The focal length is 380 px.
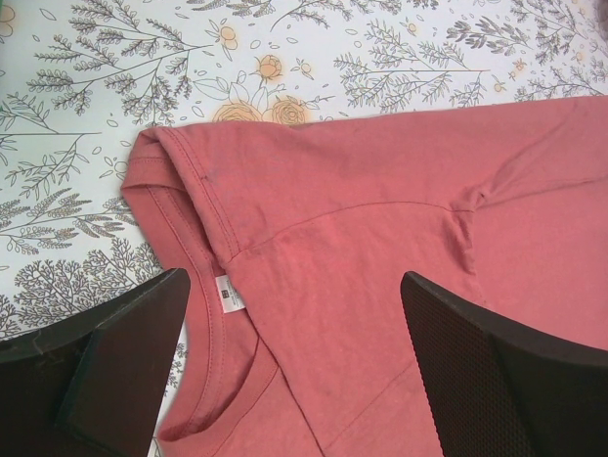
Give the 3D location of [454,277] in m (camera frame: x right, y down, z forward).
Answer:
(0.131, 0.043, 0.337)

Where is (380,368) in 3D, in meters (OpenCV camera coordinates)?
(0.061, 0.111, 0.303)

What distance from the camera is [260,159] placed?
270 millimetres

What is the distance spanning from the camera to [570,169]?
15.64 inches

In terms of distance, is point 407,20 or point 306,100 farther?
point 407,20

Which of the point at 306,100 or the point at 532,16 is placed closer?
the point at 306,100

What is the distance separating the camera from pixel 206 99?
27.1 cm

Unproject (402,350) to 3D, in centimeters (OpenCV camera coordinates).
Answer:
(8.0, 9.9, 31.1)

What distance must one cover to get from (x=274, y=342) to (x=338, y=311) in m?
0.055

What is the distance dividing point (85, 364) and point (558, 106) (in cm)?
46.9

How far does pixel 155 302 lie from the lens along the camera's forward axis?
0.117 meters

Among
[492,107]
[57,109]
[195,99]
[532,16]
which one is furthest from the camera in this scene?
[532,16]

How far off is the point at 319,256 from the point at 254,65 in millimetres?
151

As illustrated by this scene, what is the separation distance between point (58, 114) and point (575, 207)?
0.472 m

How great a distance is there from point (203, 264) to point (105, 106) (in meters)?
0.122

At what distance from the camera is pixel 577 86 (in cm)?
42.2

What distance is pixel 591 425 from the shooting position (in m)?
0.056

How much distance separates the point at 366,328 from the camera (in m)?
0.300

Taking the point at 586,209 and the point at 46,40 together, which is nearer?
the point at 46,40

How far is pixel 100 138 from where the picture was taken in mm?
243

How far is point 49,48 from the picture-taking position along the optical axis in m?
0.236

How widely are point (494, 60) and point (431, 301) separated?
13.95 inches

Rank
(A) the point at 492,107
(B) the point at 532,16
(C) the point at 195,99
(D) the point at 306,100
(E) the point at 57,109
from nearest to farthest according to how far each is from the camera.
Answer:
(E) the point at 57,109, (C) the point at 195,99, (D) the point at 306,100, (A) the point at 492,107, (B) the point at 532,16
